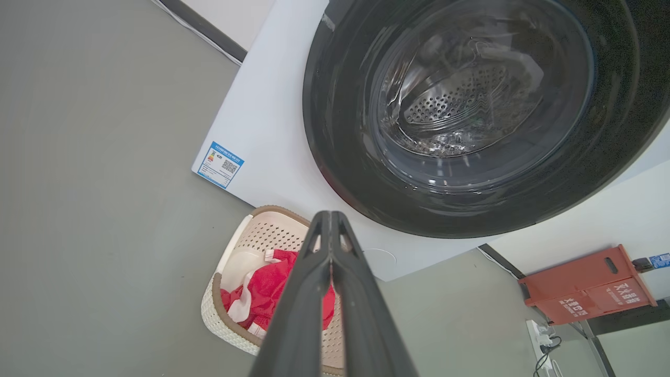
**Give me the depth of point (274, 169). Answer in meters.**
Approx. 0.50 meters

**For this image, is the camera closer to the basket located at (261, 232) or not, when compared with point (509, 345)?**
Yes

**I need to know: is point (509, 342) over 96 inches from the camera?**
No

